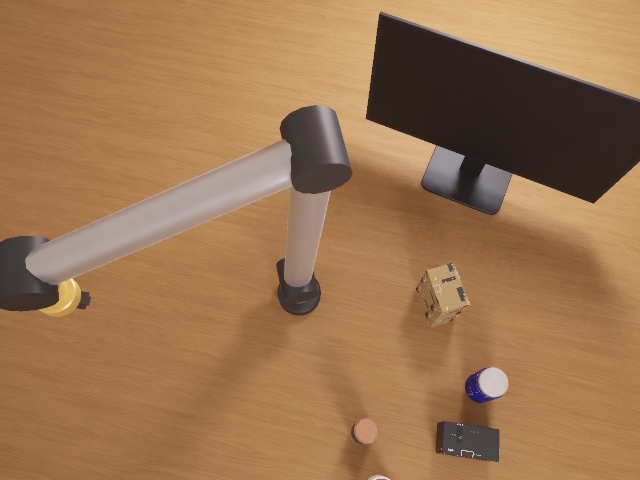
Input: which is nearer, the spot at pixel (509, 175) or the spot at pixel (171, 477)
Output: The spot at pixel (171, 477) is in front.
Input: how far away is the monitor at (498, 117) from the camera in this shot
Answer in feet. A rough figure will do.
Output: Approximately 4 ft.
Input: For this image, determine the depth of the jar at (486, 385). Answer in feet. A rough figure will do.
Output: Maybe 4 ft.
